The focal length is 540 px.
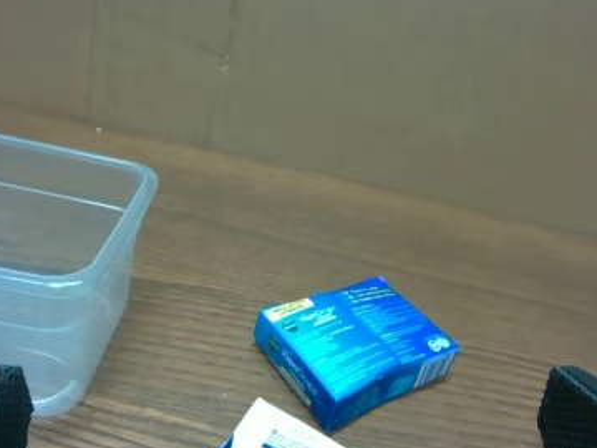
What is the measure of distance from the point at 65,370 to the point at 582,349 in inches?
15.42

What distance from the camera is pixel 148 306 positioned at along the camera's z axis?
1.237 feet

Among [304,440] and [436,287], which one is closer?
[304,440]

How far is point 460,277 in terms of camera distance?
1.647 ft

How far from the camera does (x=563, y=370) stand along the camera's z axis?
0.303ft

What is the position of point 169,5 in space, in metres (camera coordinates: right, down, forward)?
(-0.139, -0.236, 0.565)

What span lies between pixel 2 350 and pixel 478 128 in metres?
0.523

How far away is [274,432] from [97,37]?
0.493 metres

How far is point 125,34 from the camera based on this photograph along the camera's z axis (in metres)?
0.581

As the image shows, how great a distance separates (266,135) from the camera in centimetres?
62.8

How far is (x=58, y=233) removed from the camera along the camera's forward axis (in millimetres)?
360

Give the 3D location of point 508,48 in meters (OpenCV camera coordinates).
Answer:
(0.222, -0.186, 0.568)

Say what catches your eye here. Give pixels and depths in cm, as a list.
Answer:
- blue box [355,349]: 33.7 cm

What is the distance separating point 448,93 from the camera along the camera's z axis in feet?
1.948

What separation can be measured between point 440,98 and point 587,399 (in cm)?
55.2

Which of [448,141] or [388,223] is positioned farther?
[448,141]

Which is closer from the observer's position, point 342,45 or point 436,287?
point 436,287

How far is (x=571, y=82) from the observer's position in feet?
1.907
